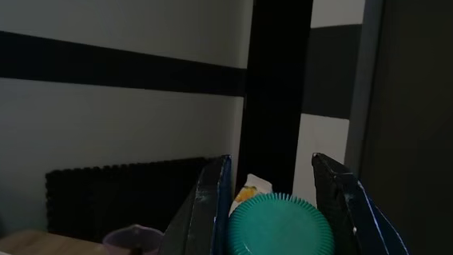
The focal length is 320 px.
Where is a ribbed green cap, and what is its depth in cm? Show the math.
Pixel: (280, 254)
Endpoints: (226, 254), (332, 254)
Apparent span = 332 − 226 = 106 px
Physical span ≈ 2.5 cm
Distance from the camera = focal length × physical span / apparent span = 320 × 2.5 / 106 = 7.5 cm
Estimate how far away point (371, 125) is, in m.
0.93
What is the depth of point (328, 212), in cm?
8.8
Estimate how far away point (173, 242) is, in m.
0.07
